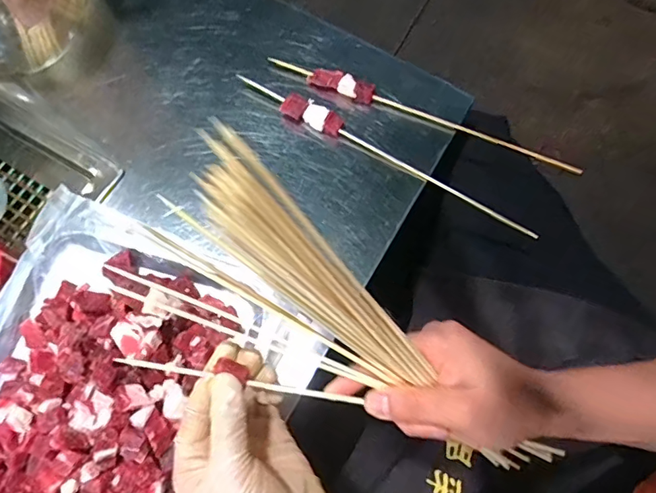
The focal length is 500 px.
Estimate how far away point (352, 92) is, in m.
0.44
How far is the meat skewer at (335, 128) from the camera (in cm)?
43.5
